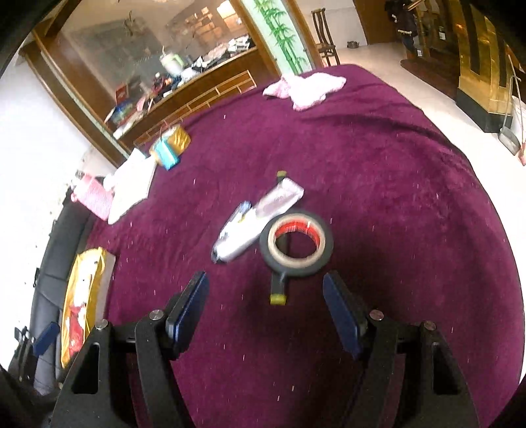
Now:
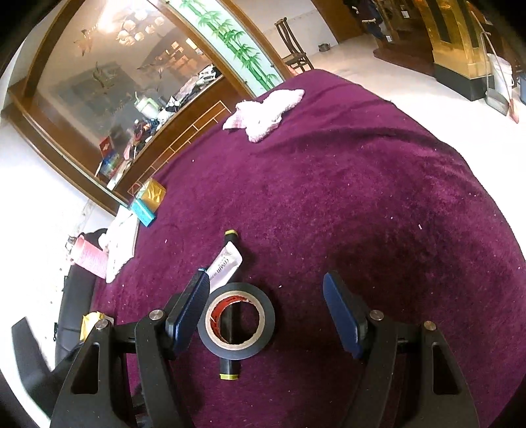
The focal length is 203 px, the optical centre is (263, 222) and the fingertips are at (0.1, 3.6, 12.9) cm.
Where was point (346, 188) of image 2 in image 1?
[383, 159]
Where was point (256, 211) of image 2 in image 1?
[305, 163]
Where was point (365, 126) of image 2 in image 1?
[402, 120]
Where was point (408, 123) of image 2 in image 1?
[434, 128]
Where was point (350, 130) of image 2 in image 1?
[390, 120]
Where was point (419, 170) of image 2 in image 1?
[439, 159]
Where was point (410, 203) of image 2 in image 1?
[430, 178]
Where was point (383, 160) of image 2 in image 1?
[413, 147]
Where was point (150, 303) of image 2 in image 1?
[170, 238]
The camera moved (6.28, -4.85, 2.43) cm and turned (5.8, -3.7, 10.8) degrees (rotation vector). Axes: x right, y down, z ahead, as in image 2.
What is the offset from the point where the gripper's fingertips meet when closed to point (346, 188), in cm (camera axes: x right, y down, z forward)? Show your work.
Same point in image 1: (383, 159)
Lens distortion: too large to triangulate
Depth by eye ≈ 16.9 cm
Right of the camera ≈ 7.4 cm
Down from the camera ≈ -3.1 cm
From the fingertips = (right, down, depth) − fingertips = (7.4, -3.1, 16.9) − (0.1, 3.6, 12.9) = (7.3, -6.7, 4.0) cm
Is that point where the fingertips would close? no
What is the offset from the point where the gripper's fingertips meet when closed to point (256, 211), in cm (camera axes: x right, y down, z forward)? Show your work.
Same point in image 1: (305, 163)
Lens distortion: small
Corrected for the turn = (305, 163) rotated by (-5.8, 3.7, -10.8) degrees = (308, 176)
Parallax in x = 308 − 256 = 52 px
Pixels from centre = 308 − 263 = 45 px
Depth = (focal length × move right − pixels from centre × move ahead) ÷ parallax = (203 × 6.28 − 45 × 2.43) ÷ 52 = (1274.84 − 109.35) ÷ 52 = 1165.49 ÷ 52 = 22.4 cm
Right of the camera = (x − centre x) × depth ÷ focal length = (256 − 263) × 22.4 ÷ 203 = -0.8 cm
Down from the camera = (y − centre y) × depth ÷ focal length = (211 − 222) × 22.4 ÷ 203 = -1.2 cm
From the fingertips = (right, down, depth) − fingertips = (-0.8, -1.2, 22.4) − (0.1, 3.6, 12.9) = (-0.9, -4.8, 9.5) cm
Is that point where the fingertips would close? no
